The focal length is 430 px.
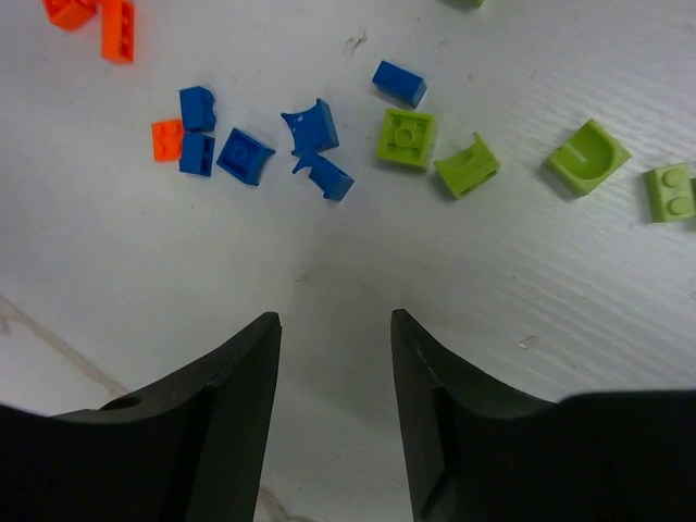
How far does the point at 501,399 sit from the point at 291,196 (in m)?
0.12

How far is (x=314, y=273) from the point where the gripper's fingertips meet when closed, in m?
0.02

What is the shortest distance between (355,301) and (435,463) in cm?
8.8

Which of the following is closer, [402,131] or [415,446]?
[415,446]

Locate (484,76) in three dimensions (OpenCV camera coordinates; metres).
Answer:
(0.044, -0.062, 0.141)

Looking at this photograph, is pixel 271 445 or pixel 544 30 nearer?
pixel 544 30

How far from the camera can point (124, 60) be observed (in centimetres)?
18.0

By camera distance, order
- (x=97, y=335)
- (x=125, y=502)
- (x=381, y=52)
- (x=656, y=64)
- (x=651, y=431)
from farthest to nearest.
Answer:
(x=97, y=335), (x=381, y=52), (x=656, y=64), (x=125, y=502), (x=651, y=431)

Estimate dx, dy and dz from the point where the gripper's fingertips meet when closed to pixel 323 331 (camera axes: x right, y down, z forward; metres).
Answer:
(-0.005, 0.007, 0.017)

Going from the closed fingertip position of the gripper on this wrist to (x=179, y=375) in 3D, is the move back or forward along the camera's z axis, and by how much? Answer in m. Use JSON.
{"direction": "back", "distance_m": 0.059}

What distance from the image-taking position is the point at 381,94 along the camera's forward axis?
0.15 meters

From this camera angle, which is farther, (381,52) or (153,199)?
(153,199)

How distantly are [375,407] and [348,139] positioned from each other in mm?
100

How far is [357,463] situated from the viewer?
0.17m

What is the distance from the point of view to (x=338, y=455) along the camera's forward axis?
0.17 metres

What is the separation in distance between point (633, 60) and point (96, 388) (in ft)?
0.81

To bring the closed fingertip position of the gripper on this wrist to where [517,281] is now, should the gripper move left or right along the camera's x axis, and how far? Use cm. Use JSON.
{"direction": "right", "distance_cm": 6.1}

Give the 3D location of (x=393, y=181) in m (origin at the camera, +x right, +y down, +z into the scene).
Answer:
(0.015, -0.030, 0.153)

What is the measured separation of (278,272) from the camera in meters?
0.17

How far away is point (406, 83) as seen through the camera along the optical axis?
139 millimetres

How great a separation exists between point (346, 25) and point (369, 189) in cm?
6.0

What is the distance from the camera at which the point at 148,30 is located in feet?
0.59

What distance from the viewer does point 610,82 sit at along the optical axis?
0.13 meters

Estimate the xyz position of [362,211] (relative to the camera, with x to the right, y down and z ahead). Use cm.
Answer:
(0.5, -1.9, 15.7)

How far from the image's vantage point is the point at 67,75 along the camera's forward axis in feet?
0.64

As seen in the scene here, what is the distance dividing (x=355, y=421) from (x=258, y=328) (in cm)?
6.6

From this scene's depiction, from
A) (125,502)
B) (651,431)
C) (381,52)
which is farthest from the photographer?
(381,52)
